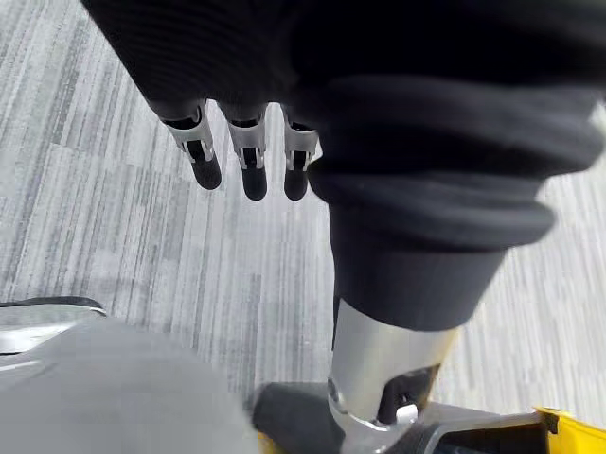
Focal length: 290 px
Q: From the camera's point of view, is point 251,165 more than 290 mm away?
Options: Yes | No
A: No
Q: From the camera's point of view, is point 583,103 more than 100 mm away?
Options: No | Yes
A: No
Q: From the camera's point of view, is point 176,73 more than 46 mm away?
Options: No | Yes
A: Yes
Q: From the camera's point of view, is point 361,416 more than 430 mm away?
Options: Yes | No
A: No
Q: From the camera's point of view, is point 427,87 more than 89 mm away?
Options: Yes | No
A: No
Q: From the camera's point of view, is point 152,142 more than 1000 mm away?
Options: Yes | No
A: No
